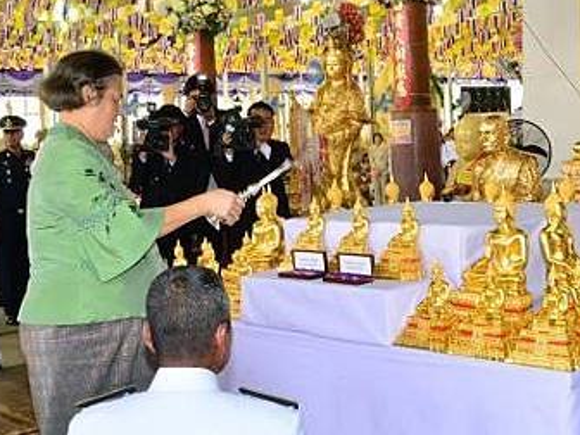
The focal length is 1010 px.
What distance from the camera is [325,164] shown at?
161 inches

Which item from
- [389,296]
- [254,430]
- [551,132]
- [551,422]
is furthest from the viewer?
[551,132]

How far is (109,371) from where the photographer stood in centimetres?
194

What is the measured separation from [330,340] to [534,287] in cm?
50

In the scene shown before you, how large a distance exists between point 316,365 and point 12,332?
397cm

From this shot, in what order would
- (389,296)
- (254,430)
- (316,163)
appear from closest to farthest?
(254,430) → (389,296) → (316,163)

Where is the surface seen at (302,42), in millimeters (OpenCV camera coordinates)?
(217, -2939, 16919)

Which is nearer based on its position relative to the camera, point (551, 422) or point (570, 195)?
point (551, 422)

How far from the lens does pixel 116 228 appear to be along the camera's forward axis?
179 centimetres

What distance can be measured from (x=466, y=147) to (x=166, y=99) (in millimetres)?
15710

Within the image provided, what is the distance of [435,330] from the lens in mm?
2090

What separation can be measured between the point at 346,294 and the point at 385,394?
24 cm

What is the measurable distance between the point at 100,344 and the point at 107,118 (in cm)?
43

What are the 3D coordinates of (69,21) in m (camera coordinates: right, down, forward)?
(-2.78, -2.48, 12.70)

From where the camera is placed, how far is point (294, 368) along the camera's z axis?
91.1 inches

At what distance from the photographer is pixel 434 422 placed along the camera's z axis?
201cm

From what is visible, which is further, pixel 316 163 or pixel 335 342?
pixel 316 163

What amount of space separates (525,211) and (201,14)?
13.6 feet

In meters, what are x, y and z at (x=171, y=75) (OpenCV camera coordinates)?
(-2.45, -2.95, 20.89)

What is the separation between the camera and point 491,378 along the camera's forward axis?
1.92 metres

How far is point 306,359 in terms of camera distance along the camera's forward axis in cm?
228

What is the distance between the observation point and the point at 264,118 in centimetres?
529

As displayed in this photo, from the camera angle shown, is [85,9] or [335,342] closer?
[335,342]
